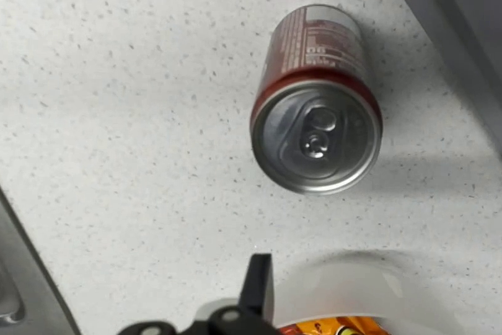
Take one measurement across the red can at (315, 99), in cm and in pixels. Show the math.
Real size ≈ 4.9 cm
Edges: (250, 116), (371, 86)
Apparent size = sqrt((371 - 250)^2 + (116 - 86)^2) = 125 px
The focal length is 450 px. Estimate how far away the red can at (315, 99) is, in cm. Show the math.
Distance from the camera = focal length * real size / apparent size = 450 * 4.9 / 125 = 17.6 cm
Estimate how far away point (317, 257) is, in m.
0.375
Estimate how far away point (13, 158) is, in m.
0.318
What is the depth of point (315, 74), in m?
0.171
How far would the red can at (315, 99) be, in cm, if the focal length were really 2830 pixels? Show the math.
Distance from the camera = focal length * real size / apparent size = 2830 * 4.9 / 125 = 110.9 cm
